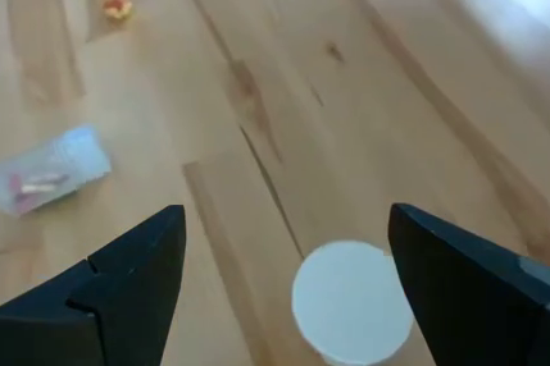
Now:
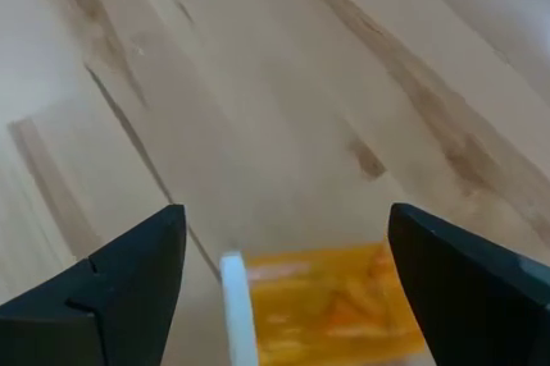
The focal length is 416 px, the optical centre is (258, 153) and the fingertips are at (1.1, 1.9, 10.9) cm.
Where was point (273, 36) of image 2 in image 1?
[384, 124]
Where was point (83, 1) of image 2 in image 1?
[243, 80]
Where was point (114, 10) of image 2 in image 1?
[264, 90]
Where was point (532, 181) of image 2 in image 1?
out of view
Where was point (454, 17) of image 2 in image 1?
[541, 127]
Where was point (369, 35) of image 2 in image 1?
[464, 132]
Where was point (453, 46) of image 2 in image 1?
[538, 152]
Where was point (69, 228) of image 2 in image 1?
[219, 252]
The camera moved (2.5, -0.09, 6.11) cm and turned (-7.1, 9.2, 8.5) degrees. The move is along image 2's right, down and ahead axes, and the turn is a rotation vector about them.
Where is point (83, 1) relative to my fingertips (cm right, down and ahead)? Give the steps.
In image 1: (243, 80)
Lens distortion: small
Corrected for the turn = (243, 80) rotated by (7.1, -9.2, -8.5) degrees = (159, 32)
Shift in x = 159 − 83 = 76 px
Pixels from centre = 159 − 258 = -99 px
Depth = (focal length × move right − pixels from centre × move ahead) ÷ shift = (416 × 2.5 − (-99) × 6.11) ÷ 76 = (1040 − (-604.89)) ÷ 76 = 1644.89 ÷ 76 = 21.6 cm
Right of the camera = (x − centre x) × depth ÷ focal length = (83 − 258) × 21.6 ÷ 416 = -9.1 cm
Down from the camera = (y − centre y) × depth ÷ focal length = (1 − 153) × 21.6 ÷ 416 = -7.9 cm
From the fingertips = (right, down, depth) − fingertips = (-9.1, -7.9, 21.6) − (1.1, 1.9, 10.9) = (-10.2, -9.8, 10.7) cm
Is that point where the fingertips would close? no
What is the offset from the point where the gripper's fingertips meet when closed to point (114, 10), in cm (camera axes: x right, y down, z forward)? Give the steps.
In image 1: (264, 90)
Lens distortion: small
Corrected for the turn = (264, 90) rotated by (7.1, -9.2, -8.5) degrees = (182, 40)
Shift in x = 182 − 114 = 68 px
Pixels from centre = 182 − 258 = -76 px
Depth = (focal length × move right − pixels from centre × move ahead) ÷ shift = (416 × 2.5 − (-76) × 6.11) ÷ 68 = (1040 − (-464.36)) ÷ 68 = 1504.36 ÷ 68 = 22.1 cm
Right of the camera = (x − centre x) × depth ÷ focal length = (114 − 258) × 22.1 ÷ 416 = -7.7 cm
Down from the camera = (y − centre y) × depth ÷ focal length = (10 − 153) × 22.1 ÷ 416 = -7.6 cm
From the fingertips = (right, down, depth) − fingertips = (-7.7, -7.6, 22.1) − (1.1, 1.9, 10.9) = (-8.8, -9.5, 11.2) cm
Is that point where the fingertips would close? no
